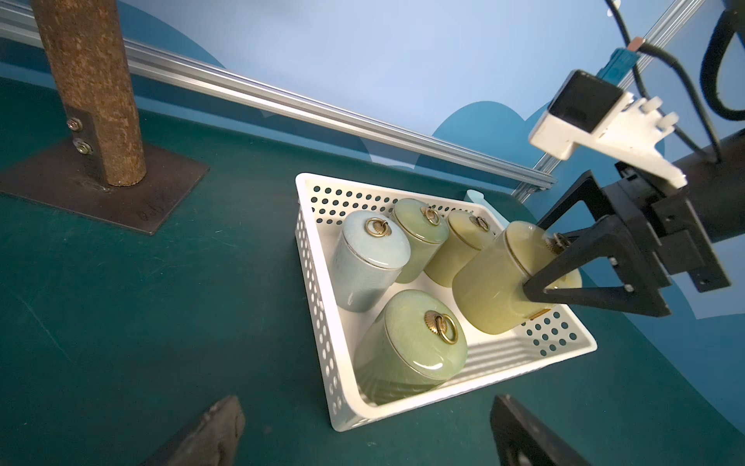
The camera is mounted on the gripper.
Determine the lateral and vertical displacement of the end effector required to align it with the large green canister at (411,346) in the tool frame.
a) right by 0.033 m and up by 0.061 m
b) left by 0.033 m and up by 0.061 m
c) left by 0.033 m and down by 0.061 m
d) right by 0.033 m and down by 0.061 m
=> d
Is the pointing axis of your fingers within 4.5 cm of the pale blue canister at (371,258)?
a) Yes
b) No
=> a
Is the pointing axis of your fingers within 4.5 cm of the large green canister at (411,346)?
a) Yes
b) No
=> b
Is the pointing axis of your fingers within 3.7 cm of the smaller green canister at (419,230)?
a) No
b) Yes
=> a
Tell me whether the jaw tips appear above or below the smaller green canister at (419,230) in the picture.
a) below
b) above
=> a
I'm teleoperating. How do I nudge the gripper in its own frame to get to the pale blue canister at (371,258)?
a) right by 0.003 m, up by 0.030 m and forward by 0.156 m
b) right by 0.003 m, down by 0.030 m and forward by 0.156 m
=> b
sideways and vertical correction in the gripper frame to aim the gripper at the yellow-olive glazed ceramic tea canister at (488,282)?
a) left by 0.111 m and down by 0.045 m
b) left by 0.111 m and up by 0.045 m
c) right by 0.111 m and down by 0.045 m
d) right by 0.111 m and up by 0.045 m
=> c
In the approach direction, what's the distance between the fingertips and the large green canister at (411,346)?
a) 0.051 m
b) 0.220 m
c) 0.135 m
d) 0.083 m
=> d
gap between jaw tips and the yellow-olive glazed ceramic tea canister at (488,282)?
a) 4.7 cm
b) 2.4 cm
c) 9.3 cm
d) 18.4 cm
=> d
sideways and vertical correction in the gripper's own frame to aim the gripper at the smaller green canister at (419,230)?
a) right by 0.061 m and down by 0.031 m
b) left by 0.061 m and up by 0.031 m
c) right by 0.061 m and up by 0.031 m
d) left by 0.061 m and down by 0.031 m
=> a
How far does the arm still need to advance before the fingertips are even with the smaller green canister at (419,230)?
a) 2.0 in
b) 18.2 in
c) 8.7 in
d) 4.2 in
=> c
